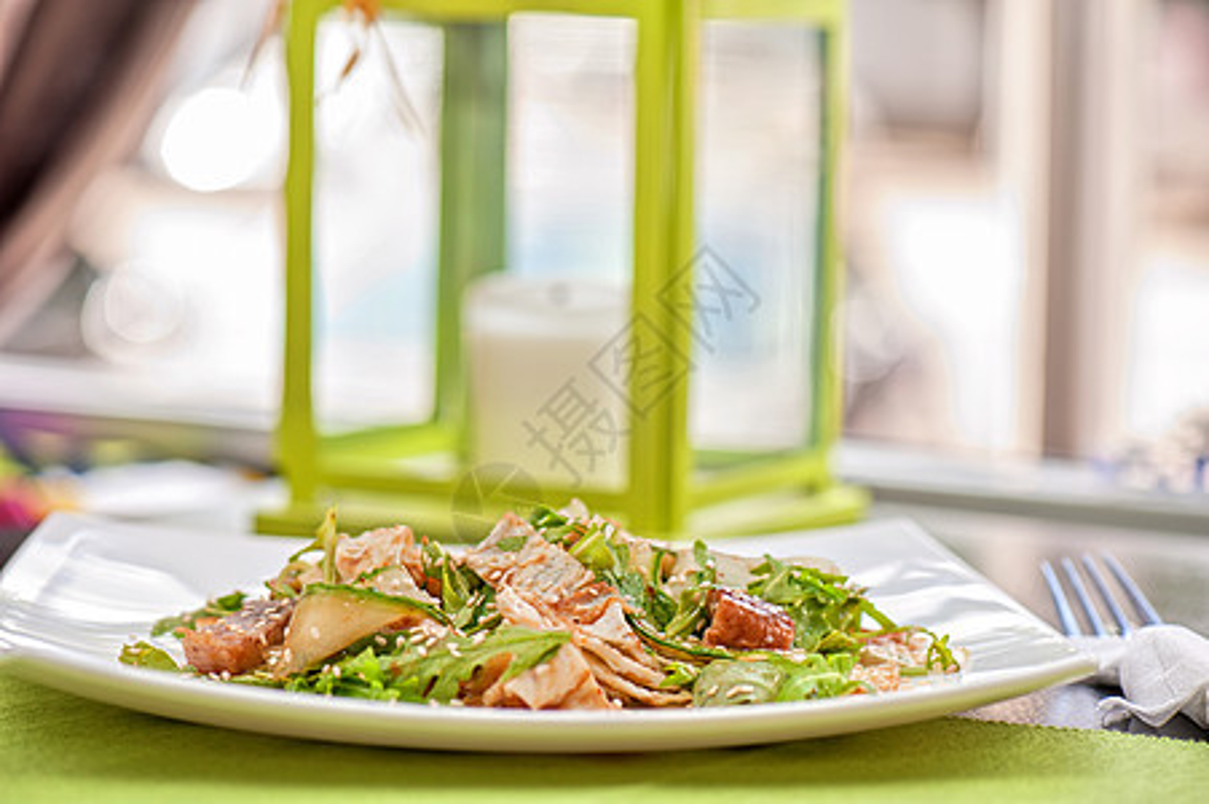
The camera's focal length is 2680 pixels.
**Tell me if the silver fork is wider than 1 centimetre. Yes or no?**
yes

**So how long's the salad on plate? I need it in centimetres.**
Around 20.5 centimetres long.

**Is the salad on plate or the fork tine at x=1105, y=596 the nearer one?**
I'd say the salad on plate.

